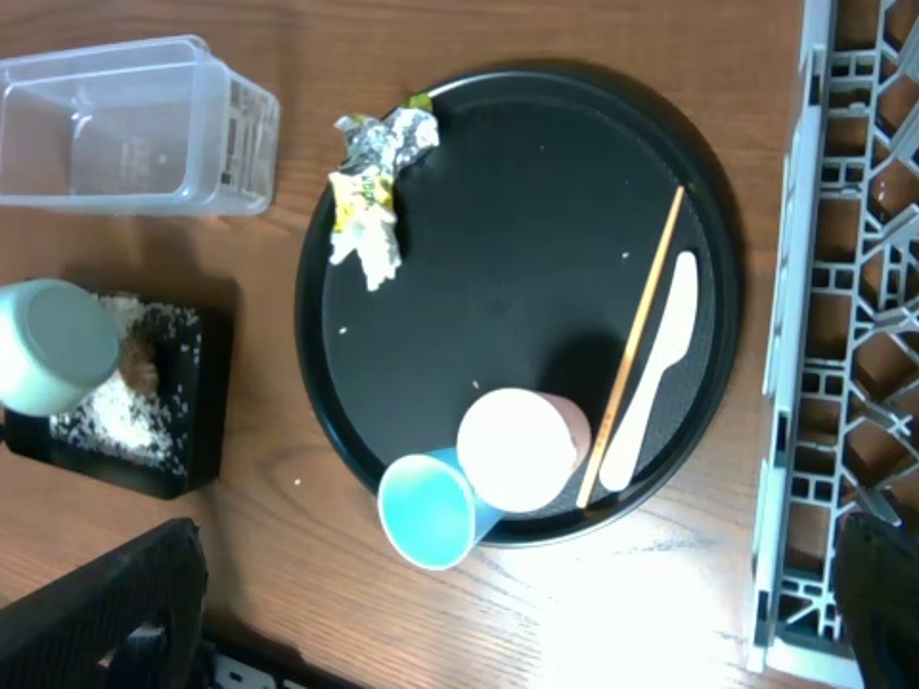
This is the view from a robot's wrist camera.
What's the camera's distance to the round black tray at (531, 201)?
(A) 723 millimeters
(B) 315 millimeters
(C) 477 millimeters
(C)
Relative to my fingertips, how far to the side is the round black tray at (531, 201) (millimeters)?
7 millimeters right
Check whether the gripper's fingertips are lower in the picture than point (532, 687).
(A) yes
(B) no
(B)
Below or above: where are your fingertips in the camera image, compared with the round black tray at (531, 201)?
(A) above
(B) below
(B)
